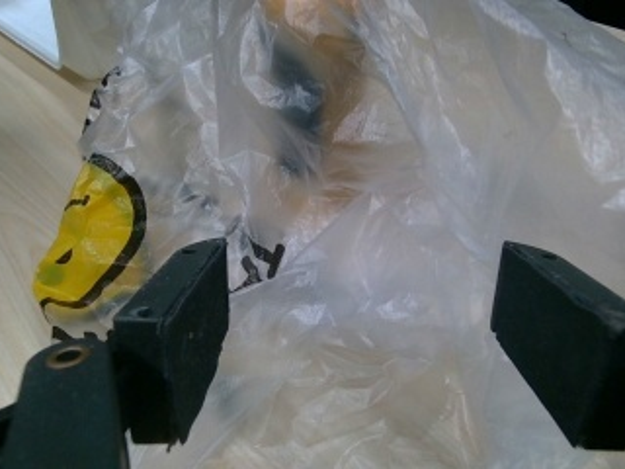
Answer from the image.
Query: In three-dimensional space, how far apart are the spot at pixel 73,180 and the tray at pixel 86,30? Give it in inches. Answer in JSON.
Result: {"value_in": 4.7}
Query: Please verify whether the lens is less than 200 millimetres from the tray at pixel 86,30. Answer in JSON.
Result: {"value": false}
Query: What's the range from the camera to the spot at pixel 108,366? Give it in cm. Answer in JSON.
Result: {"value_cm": 6.6}
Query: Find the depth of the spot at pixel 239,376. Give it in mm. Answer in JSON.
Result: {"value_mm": 189}
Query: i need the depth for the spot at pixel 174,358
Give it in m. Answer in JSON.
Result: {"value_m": 0.075}
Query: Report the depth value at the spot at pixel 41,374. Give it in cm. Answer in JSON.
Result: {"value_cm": 6.5}
